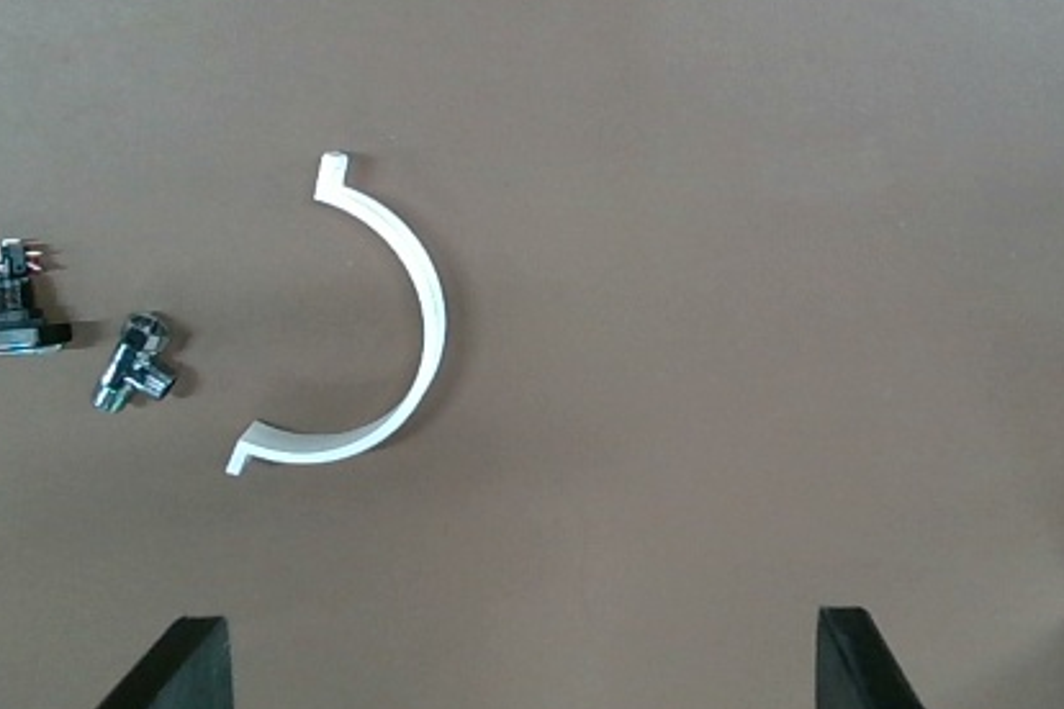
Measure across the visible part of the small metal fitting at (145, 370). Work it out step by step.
Actual size ≈ 3.7 cm
Edges: (113, 355), (174, 383)
Size in pixels = √((174 − 113)² + (383 − 355)²) = 67 px
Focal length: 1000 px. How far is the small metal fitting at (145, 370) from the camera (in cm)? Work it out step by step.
Distance from the camera = focal length × actual size ÷ size in pixels = 1000 × 3.7 ÷ 67 = 55.2 cm
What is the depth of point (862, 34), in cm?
52.4
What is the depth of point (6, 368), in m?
0.579
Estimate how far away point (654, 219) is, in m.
0.547
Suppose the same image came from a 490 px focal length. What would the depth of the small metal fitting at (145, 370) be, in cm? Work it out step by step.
Distance from the camera = focal length × actual size ÷ size in pixels = 490 × 3.7 ÷ 67 = 27.1 cm
